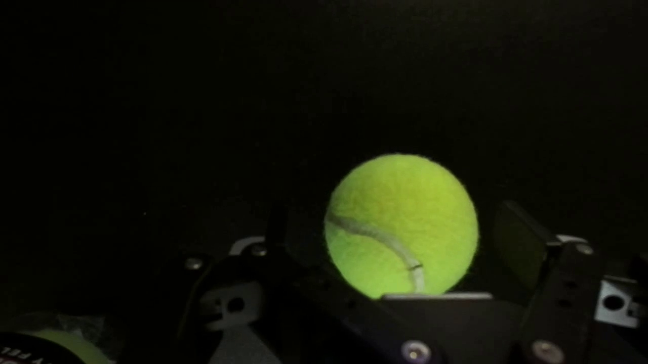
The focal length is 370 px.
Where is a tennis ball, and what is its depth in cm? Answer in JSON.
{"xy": [401, 231], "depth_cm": 15.2}
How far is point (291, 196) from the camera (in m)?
0.207
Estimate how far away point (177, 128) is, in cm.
20.4
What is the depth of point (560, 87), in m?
0.216
